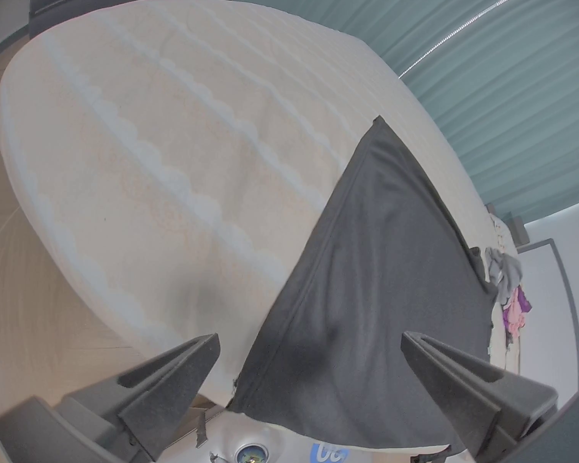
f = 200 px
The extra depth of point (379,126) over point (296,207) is five inches.
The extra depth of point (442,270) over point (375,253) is three inches.
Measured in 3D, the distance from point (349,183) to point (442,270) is nine inches.
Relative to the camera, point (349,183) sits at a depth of eight inches.
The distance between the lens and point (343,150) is nine inches.
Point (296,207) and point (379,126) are ten inches apart.
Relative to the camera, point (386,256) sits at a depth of eight inches.
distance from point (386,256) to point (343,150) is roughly five inches
